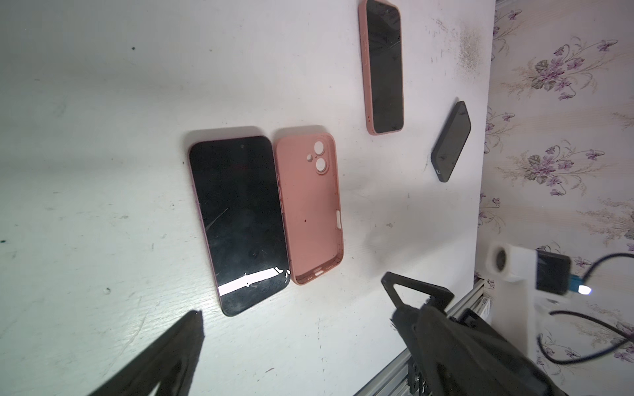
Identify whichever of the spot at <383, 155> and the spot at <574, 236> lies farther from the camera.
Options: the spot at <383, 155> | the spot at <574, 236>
the spot at <574, 236>
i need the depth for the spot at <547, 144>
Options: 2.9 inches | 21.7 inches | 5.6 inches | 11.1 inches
21.7 inches
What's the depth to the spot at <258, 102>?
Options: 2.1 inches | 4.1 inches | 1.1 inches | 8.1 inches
8.1 inches
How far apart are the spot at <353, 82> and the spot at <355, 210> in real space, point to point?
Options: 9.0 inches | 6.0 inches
6.0 inches
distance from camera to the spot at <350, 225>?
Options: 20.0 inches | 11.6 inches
11.6 inches
